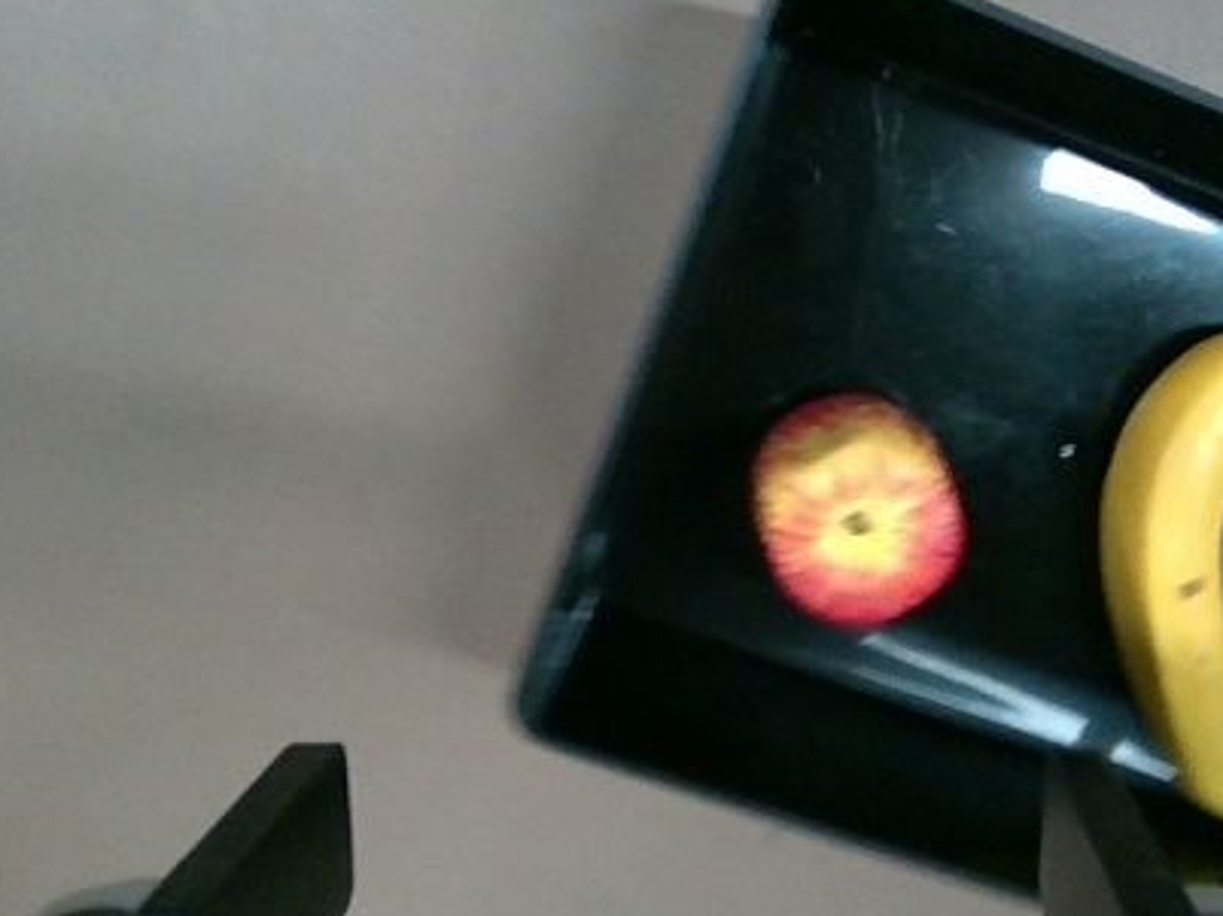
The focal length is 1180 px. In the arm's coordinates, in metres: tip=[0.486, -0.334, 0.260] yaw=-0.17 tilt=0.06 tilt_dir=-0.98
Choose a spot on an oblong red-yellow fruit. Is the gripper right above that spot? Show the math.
Oblong red-yellow fruit: pixel (859, 512)
Spot straight below the gripper: (711, 439)
Offset right in the picture ≈ 0.047 m
Offset up in the picture ≈ -0.012 m
Picture right, in the arm's axes = (cos(yaw), sin(yaw)) = (cos(-0.17), sin(-0.17)) = (0.986, -0.169)
Picture up, in the arm's axes = (-sin(yaw), cos(yaw)) = (0.169, 0.986)
Move = offset right × picture right + offset up × picture up = 0.047 × (0.986, -0.169) + (-0.012) × (0.169, 0.986) = (0.044, -0.020) m
Target = tip + move = (0.486, -0.334) + (0.044, -0.020) = (0.530, -0.354) m
Length of the move = √(0.044² + (-0.020)²) = 0.048 m
Lined up (within 0.02 m)? 0.048 ≥ 0.02, so no
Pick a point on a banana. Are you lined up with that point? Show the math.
Banana: pixel (1203, 415)
Spot straight below the gripper: (711, 439)
Offset right in the picture ≈ 0.168 m
Offset up in the picture ≈ 0.011 m
Picture right, in the arm's axes = (cos(yaw), sin(yaw)) = (cos(-0.17), sin(-0.17)) = (0.986, -0.169)
Picture up, in the arm's axes = (-sin(yaw), cos(yaw)) = (0.169, 0.986)
Move = offset right × picture right + offset up × picture up = 0.168 × (0.986, -0.169) + 0.011 × (0.169, 0.986) = (0.168, -0.018) m
Target = tip + move = (0.486, -0.334) + (0.168, -0.018) = (0.654, -0.352) m
Length of the move = √(0.168² + (-0.018)²) = 0.169 m
Lined up (within 0.02 m)? 0.169 ≥ 0.02, so no
